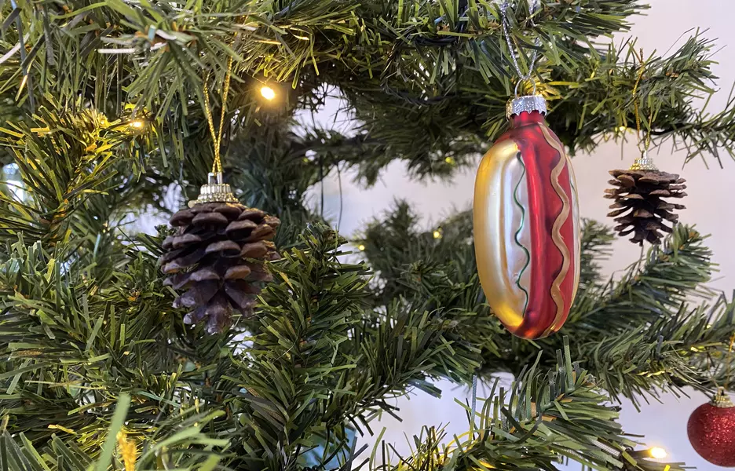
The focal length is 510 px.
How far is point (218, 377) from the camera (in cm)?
23.9
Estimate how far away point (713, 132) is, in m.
0.31
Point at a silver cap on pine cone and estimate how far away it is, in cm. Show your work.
Pixel: (214, 191)
Edges: (188, 202), (229, 187)
Apparent span = √((229 − 188)² + (202 − 187)²) = 44 px
Real span ≈ 1.8 cm
Depth = focal length × real span ÷ apparent span = 510 × 1.8 ÷ 44 = 20.9 cm
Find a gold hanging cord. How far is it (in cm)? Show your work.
Pixel: (641, 142)
Edges: (641, 48), (645, 169)
Apparent span = √((645 − 641)² + (169 − 48)²) = 121 px
Real span ≈ 7.3 cm
Depth = focal length × real span ÷ apparent span = 510 × 7.3 ÷ 121 = 30.8 cm
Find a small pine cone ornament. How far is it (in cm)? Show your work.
Pixel: (217, 257)
Edges: (210, 332), (221, 173)
Apparent span = √((221 − 210)² + (332 − 173)²) = 159 px
Real span ≈ 6.1 cm
Depth = focal length × real span ÷ apparent span = 510 × 6.1 ÷ 159 = 19.6 cm
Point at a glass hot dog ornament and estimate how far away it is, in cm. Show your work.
Pixel: (527, 224)
Edges: (522, 97), (532, 337)
Apparent span = √((532 − 522)² + (337 − 97)²) = 240 px
Real span ≈ 10.3 cm
Depth = focal length × real span ÷ apparent span = 510 × 10.3 ÷ 240 = 21.9 cm
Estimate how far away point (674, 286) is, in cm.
31.2
